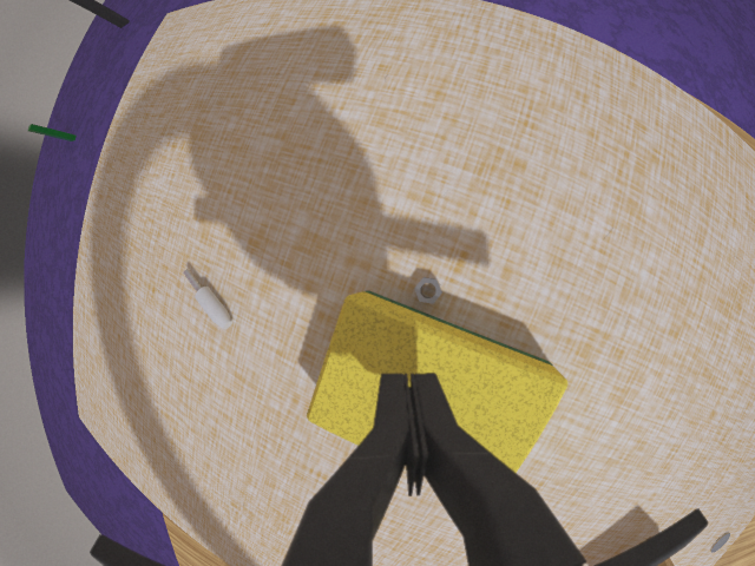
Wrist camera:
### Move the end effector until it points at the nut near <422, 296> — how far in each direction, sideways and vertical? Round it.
1 centimeter right; 2 centimeters up

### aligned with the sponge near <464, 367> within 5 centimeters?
yes

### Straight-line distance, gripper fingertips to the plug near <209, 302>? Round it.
around 11 centimeters

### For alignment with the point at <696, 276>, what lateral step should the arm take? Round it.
14 centimeters right

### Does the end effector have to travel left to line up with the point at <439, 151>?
no

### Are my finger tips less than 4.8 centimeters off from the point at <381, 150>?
no

